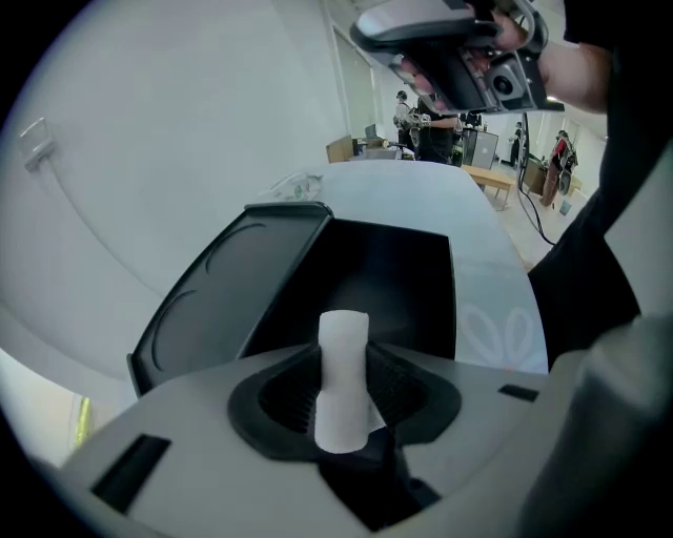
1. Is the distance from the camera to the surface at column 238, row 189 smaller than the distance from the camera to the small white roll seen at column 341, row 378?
nope
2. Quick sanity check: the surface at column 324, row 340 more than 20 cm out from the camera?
nope
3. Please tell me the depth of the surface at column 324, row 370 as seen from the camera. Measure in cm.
9.1
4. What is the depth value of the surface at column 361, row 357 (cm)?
9.3
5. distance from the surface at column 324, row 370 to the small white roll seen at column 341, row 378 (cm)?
1.2
